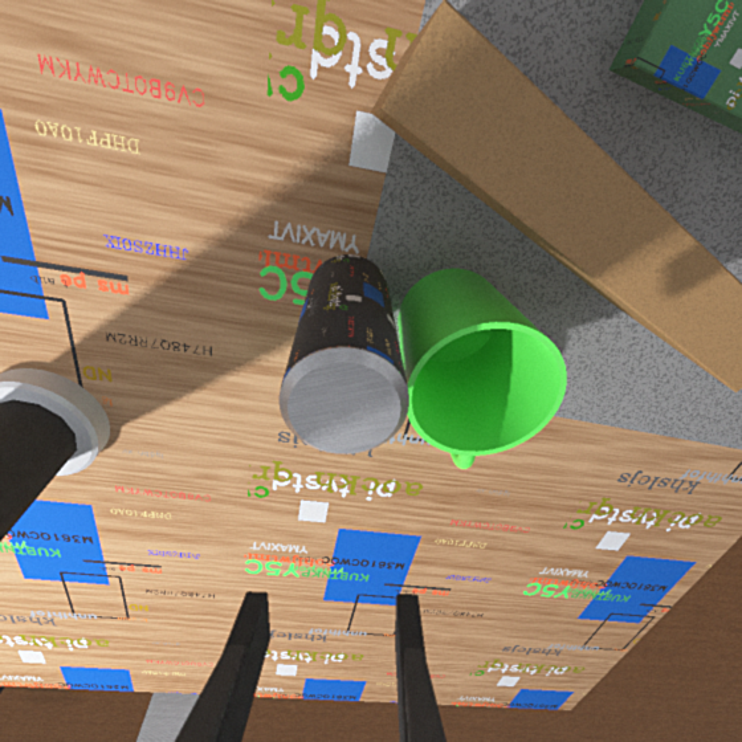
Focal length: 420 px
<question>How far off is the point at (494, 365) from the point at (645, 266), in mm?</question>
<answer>125 mm.</answer>
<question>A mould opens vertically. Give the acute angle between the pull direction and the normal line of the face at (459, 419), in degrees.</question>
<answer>87°.</answer>
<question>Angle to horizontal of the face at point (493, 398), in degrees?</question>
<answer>87°.</answer>
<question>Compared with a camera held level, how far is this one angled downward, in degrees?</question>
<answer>59°.</answer>
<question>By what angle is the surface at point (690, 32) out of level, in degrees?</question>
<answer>0°.</answer>
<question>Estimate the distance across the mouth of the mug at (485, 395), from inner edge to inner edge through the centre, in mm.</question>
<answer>75 mm.</answer>
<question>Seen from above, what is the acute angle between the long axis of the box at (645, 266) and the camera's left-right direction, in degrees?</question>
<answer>34°.</answer>
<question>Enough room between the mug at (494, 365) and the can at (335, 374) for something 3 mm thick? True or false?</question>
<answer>True.</answer>
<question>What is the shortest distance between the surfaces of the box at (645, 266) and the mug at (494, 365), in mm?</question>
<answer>31 mm.</answer>
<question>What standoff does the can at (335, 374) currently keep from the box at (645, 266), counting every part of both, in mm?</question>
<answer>67 mm.</answer>
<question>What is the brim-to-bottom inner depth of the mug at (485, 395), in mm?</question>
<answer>92 mm.</answer>
